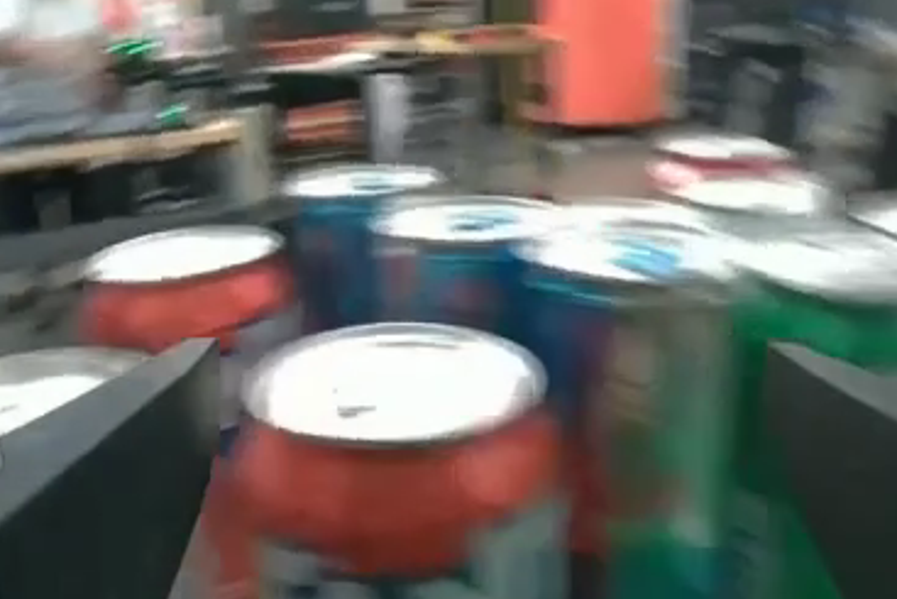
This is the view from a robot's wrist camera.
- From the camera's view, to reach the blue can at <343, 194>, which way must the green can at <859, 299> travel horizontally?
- Left.
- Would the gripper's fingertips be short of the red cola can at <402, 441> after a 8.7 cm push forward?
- No.
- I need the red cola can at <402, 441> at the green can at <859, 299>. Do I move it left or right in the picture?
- Right.
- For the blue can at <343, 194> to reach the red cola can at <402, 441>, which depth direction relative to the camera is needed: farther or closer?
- Closer.
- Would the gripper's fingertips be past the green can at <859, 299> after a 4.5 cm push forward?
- No.
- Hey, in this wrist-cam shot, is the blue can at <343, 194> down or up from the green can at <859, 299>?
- Up.
